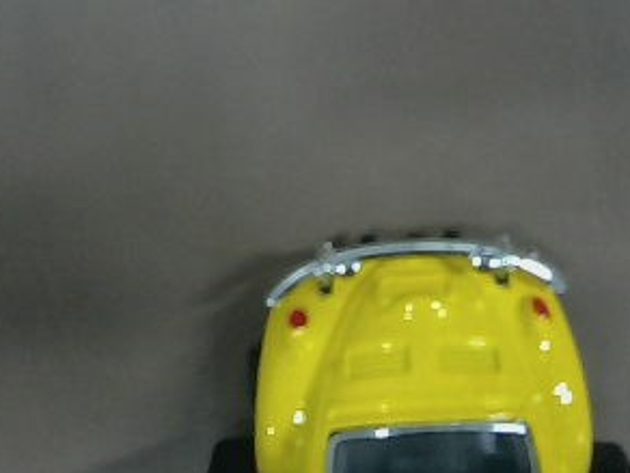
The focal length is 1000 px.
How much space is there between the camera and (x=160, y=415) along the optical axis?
0.162 m

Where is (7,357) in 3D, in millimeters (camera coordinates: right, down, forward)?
(-48, 19, 159)

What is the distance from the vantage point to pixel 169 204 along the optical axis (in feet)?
0.491

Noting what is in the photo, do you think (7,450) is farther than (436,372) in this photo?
Yes

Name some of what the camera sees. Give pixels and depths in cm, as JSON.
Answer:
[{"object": "car", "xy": [419, 461], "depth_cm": 13.2}]

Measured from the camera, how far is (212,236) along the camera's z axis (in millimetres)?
151

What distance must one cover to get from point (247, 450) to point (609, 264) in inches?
2.43

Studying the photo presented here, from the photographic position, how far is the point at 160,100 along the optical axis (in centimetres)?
14.5

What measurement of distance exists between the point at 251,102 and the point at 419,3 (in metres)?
0.028

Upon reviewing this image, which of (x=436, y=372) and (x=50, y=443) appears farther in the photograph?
(x=50, y=443)

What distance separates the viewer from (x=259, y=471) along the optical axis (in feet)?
0.461

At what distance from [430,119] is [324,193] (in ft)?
0.063

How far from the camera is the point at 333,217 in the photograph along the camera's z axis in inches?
5.91

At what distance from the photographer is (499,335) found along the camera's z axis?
5.47 inches

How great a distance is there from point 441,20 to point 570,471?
6.4 cm

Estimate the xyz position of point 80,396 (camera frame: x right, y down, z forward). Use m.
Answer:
(-0.037, 0.025, 0.161)

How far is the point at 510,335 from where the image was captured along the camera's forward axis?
140 millimetres
